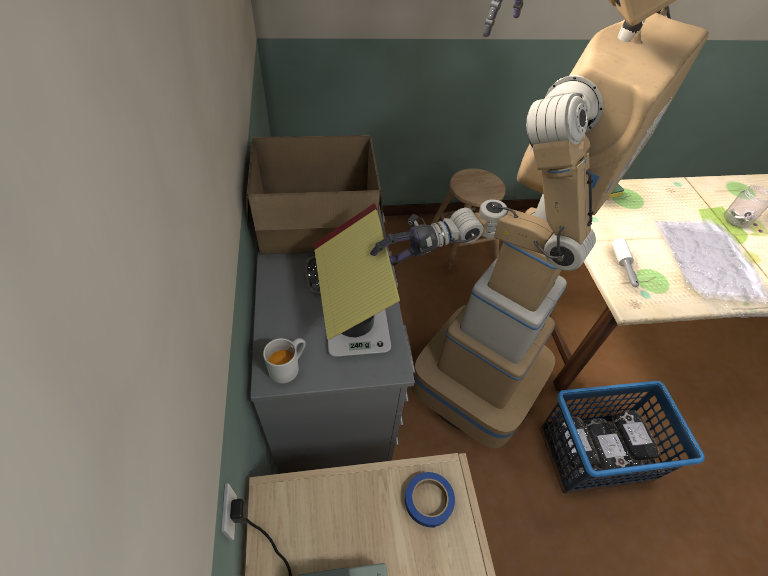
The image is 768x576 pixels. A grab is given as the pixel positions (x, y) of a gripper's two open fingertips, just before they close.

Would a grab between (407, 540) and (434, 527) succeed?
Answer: No

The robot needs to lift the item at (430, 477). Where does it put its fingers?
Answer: [[434, 533], [435, 509]]

